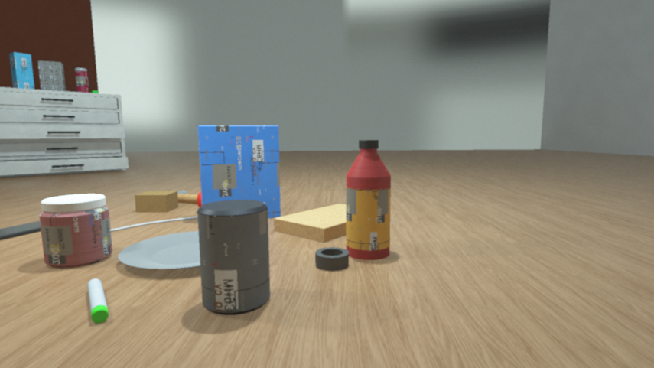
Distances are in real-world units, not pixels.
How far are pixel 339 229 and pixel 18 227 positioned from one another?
2.100ft

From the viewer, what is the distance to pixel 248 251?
1.222ft

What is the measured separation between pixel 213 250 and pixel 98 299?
0.138m

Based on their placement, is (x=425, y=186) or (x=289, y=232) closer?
(x=289, y=232)

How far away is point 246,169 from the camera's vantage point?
0.803 m

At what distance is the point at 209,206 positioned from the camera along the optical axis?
390 millimetres

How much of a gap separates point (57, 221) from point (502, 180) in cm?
151.2

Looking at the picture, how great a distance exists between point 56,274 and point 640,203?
4.305ft

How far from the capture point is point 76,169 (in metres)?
1.890

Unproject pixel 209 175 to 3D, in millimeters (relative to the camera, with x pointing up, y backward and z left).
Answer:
(18, -776, 249)

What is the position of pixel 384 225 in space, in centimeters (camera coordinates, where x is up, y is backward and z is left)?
(-6.2, -54.8, -8.5)

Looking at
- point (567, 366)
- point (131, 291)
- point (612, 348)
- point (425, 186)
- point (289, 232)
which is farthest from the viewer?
point (425, 186)

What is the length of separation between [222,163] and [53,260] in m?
0.351

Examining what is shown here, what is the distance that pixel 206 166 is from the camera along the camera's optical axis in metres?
0.772

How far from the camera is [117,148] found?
2.132 metres

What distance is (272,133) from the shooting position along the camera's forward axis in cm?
81.5

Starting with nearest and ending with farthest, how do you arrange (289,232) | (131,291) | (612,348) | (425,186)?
(612,348), (131,291), (289,232), (425,186)

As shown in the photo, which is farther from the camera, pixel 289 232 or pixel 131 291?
pixel 289 232

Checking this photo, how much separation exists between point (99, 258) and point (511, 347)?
0.542m

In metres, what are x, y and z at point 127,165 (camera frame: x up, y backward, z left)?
(0.103, -2.052, 1.120)

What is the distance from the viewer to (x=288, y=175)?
5.860 feet

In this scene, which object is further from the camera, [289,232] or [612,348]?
[289,232]

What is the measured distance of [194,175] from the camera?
181.8 cm
